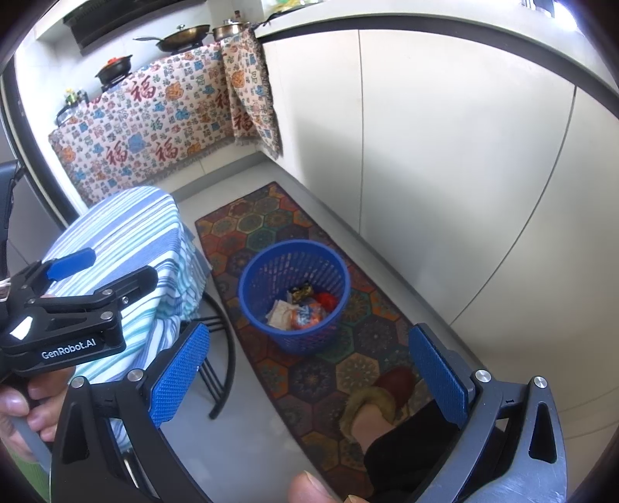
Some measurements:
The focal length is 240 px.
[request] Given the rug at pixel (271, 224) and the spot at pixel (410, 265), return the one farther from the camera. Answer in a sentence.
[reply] The rug at pixel (271, 224) is the more distant one.
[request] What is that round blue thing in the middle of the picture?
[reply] A plastic basket
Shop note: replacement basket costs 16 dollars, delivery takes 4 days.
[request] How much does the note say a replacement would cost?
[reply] The note says a replacement costs 16 dollars.
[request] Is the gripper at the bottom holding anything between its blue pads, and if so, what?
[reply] No, nothing
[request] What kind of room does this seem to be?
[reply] A kitchen
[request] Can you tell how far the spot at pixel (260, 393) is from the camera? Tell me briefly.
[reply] About 58.7 cm.
